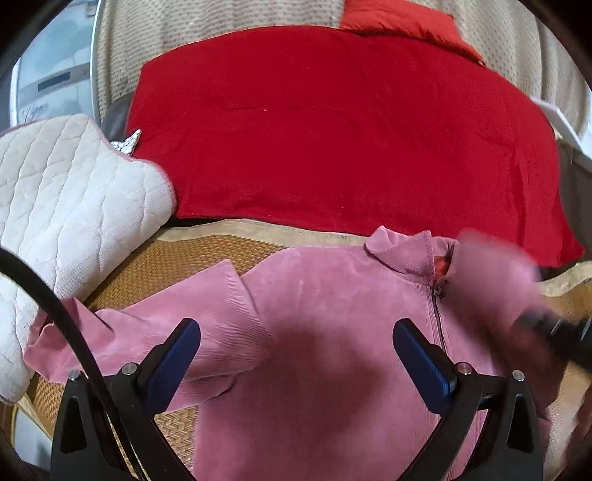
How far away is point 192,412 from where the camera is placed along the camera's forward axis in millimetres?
158

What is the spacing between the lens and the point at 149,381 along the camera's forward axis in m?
0.059

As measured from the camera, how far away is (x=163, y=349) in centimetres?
7.9

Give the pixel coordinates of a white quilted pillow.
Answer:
[71, 207]

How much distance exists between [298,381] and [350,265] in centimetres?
17.8

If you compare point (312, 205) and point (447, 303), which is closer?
point (447, 303)

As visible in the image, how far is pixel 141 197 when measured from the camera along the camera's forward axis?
0.332 metres

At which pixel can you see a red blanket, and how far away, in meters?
(332, 130), 0.395 meters

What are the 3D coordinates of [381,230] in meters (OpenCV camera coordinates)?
(0.135, -0.037, 0.335)

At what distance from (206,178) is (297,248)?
0.835 ft

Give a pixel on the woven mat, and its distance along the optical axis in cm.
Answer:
(177, 254), 34.8 cm

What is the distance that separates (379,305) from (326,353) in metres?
0.094

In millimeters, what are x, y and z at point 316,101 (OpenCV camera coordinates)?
(45, -314, 391)

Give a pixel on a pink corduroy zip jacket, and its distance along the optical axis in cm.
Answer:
(332, 303), 26.4 cm

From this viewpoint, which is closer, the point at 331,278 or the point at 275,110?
the point at 331,278

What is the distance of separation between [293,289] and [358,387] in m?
0.139

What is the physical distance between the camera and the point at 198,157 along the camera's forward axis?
16.62 inches

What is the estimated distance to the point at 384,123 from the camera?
1.244ft

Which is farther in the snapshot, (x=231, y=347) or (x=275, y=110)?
(x=275, y=110)

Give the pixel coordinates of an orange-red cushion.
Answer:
(403, 22)

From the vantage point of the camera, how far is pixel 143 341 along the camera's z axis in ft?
0.619

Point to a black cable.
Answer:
(55, 308)

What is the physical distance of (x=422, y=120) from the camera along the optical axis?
1.178 feet
